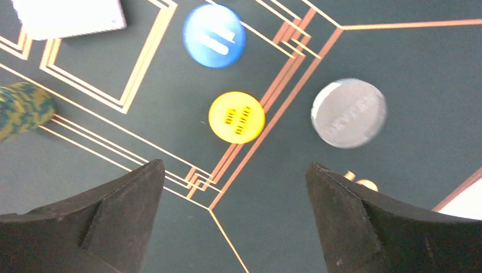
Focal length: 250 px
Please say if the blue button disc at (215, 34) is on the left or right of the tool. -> left
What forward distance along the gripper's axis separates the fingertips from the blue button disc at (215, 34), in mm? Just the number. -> 106
